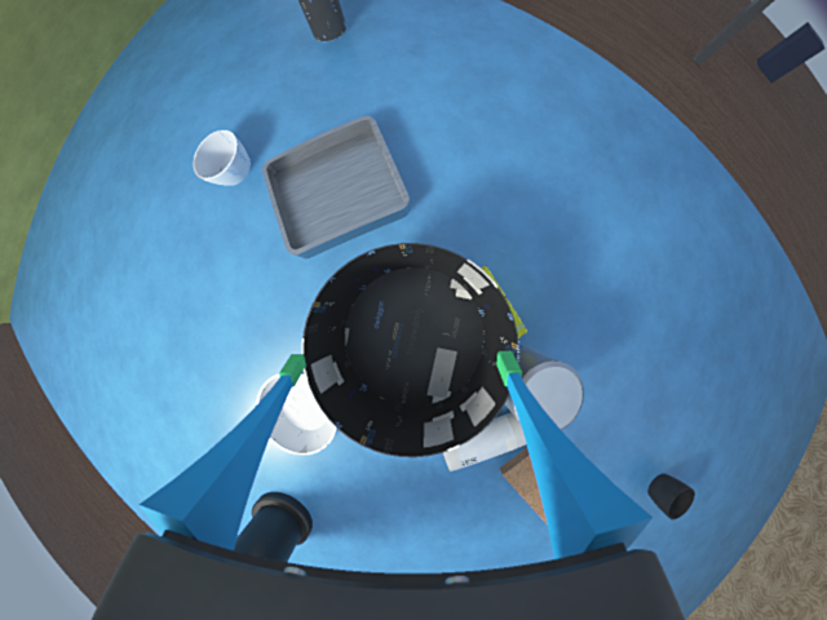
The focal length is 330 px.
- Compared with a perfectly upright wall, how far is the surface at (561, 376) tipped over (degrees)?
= 90
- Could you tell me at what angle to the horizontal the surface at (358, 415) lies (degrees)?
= 88
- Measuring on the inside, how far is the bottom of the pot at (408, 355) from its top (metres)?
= 0.127
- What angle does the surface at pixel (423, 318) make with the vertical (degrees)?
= 90
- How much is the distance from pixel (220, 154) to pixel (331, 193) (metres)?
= 0.182
